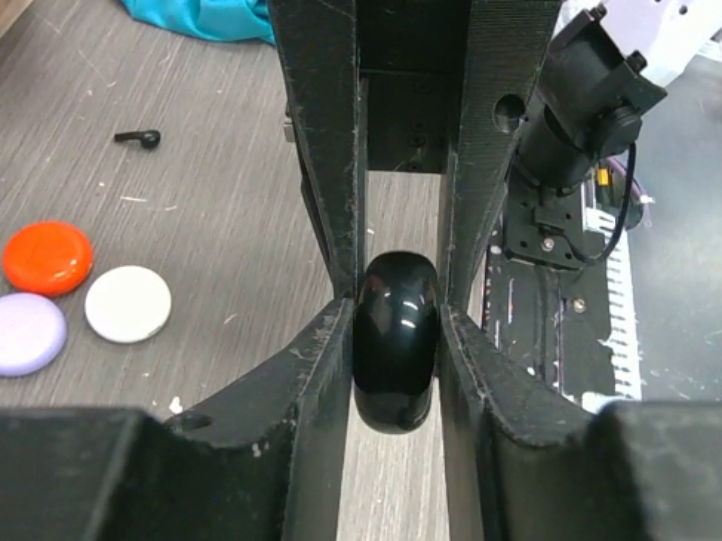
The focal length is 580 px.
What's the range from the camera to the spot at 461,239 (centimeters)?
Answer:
15.5cm
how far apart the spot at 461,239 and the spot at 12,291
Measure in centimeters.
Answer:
32.7cm
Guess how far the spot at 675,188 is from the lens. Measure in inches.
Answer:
21.1in
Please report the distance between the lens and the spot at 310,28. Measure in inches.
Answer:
5.4in
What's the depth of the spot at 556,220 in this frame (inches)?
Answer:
18.7in
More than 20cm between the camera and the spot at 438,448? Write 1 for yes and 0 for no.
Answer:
1
